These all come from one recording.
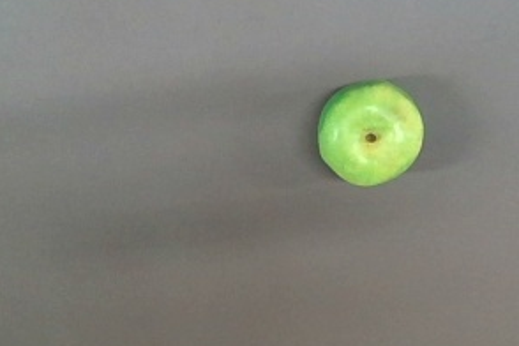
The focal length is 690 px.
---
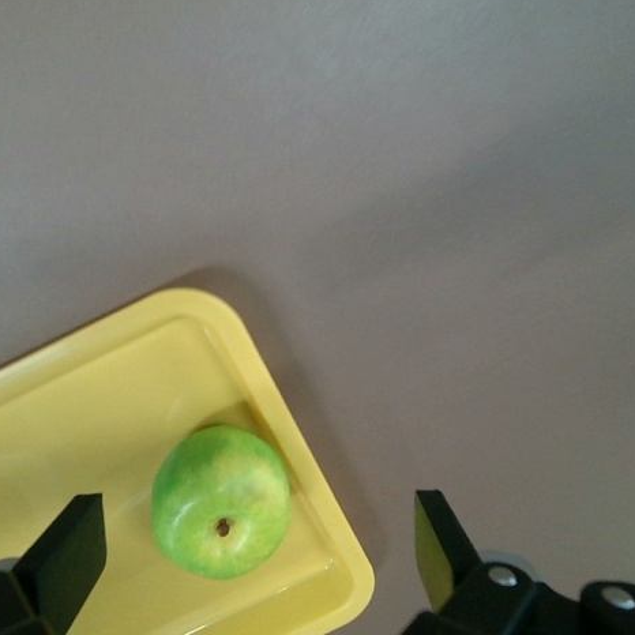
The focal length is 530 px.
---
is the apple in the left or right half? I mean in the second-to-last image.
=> right
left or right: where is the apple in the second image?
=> left
